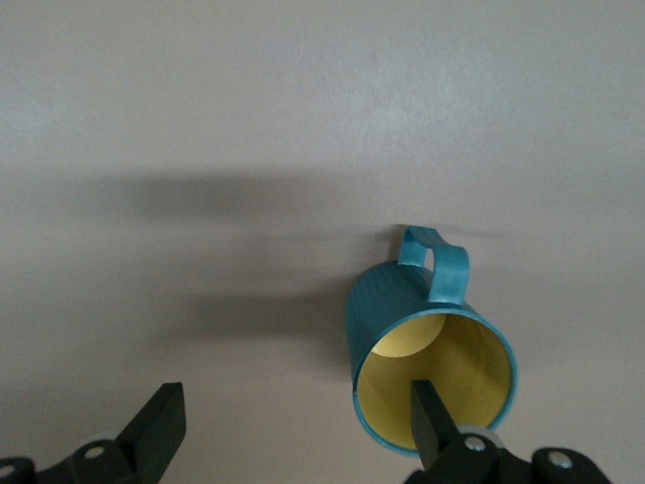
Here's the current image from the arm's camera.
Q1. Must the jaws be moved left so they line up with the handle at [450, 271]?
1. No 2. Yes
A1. 1. No

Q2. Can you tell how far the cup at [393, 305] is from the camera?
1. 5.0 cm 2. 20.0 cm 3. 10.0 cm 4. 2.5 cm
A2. 2. 20.0 cm

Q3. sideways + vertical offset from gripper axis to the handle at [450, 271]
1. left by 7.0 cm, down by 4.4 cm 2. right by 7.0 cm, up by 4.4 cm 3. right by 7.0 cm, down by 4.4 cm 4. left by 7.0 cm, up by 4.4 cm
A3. 2. right by 7.0 cm, up by 4.4 cm

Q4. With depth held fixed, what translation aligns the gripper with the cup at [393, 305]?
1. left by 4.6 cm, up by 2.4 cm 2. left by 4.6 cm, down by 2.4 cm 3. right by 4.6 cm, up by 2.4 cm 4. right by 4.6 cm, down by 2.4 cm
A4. 3. right by 4.6 cm, up by 2.4 cm

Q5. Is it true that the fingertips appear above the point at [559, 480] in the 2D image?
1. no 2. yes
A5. 2. yes

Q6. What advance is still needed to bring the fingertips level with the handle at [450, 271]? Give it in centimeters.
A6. 2.3 cm

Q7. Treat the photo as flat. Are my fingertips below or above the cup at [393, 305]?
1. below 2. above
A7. 1. below

